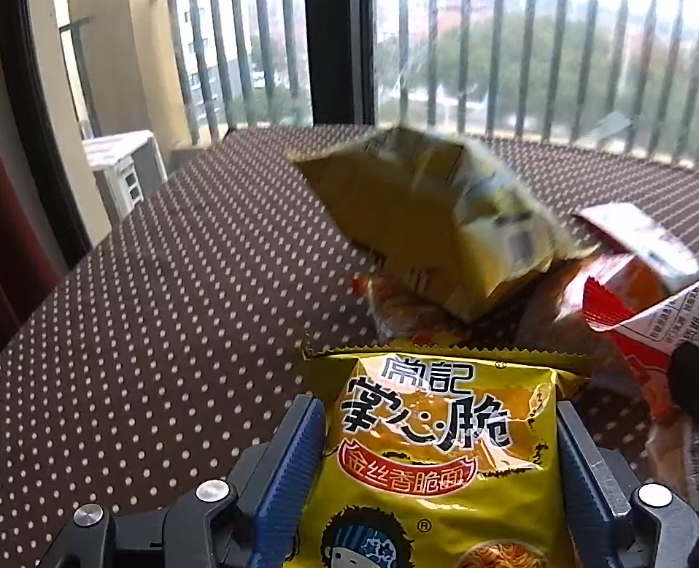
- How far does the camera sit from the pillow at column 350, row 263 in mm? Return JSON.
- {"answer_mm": null}
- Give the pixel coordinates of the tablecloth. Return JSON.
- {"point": [150, 366]}
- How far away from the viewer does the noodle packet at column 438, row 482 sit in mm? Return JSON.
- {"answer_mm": 91}
